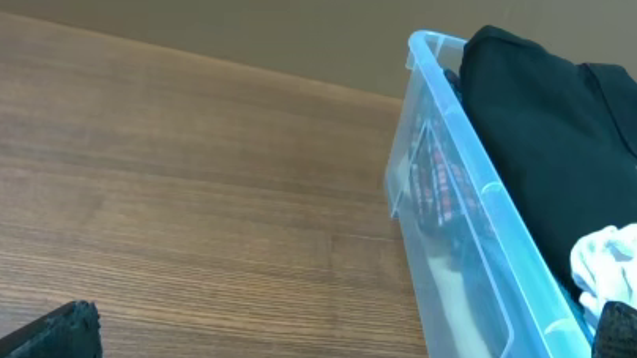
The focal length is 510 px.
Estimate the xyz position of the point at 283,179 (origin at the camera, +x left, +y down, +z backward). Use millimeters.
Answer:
(29, -1, -437)

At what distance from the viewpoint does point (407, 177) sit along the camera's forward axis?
40.2 cm

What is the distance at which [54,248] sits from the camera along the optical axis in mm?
320

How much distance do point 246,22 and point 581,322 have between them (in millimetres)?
467

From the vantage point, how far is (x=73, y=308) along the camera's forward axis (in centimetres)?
9.3

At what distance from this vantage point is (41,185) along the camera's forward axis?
0.36 metres

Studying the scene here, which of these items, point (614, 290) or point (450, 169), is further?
point (450, 169)

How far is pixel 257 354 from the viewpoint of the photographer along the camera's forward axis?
29.4 cm

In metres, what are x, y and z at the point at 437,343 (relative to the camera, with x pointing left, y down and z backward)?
(-0.072, 0.098, -0.309)

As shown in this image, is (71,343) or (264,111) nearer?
(71,343)

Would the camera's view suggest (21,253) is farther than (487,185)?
Yes

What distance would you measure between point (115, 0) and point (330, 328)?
43.6 centimetres

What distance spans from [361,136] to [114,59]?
26.8 centimetres

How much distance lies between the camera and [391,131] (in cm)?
56.0

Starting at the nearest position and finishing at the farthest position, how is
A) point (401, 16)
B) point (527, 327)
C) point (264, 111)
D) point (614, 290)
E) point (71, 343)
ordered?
point (71, 343) → point (527, 327) → point (614, 290) → point (264, 111) → point (401, 16)

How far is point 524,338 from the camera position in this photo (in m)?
0.19

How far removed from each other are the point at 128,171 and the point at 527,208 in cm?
28.5

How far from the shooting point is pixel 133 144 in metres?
0.43

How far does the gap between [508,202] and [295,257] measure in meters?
0.17

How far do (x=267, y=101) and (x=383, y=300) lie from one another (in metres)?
0.27

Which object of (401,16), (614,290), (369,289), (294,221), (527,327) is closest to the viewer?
(527,327)

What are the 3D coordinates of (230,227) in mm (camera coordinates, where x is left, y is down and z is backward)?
(62, 34, -373)

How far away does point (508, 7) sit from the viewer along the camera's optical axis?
570 mm
